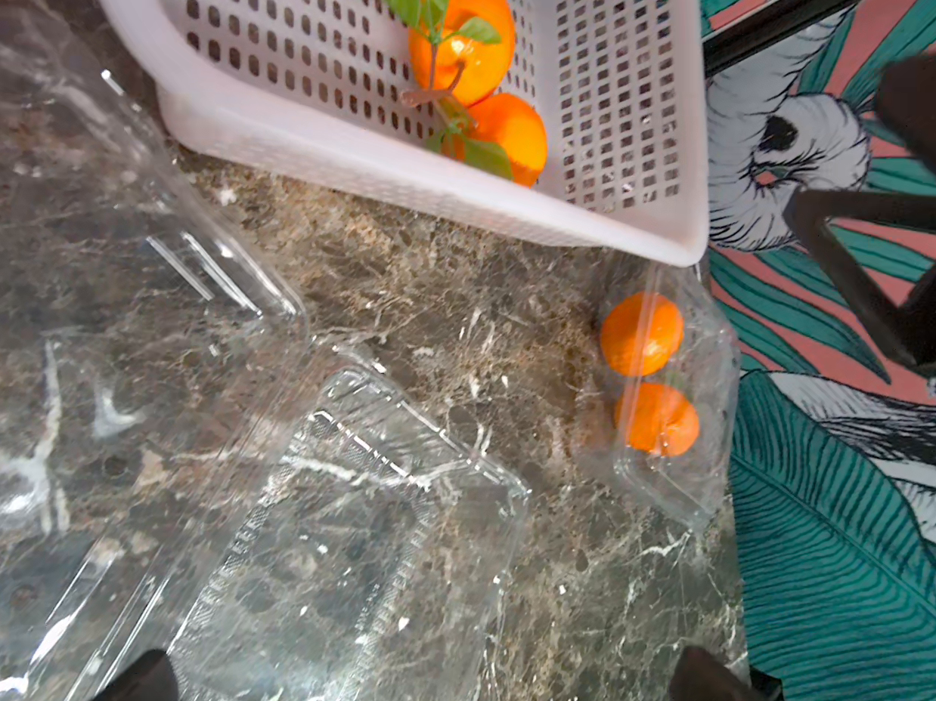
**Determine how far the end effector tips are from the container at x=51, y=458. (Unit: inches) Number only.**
7.0

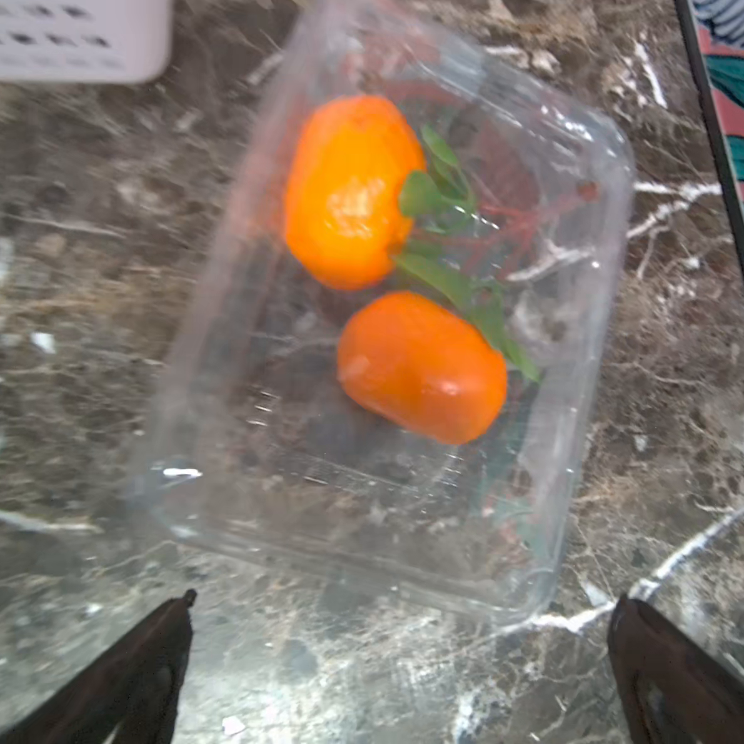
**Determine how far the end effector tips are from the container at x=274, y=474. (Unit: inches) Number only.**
4.0

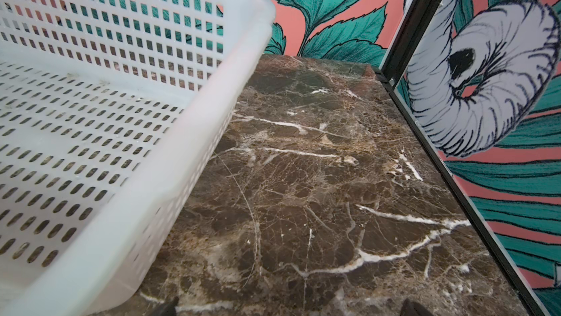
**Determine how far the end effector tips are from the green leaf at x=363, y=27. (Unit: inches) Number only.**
16.9

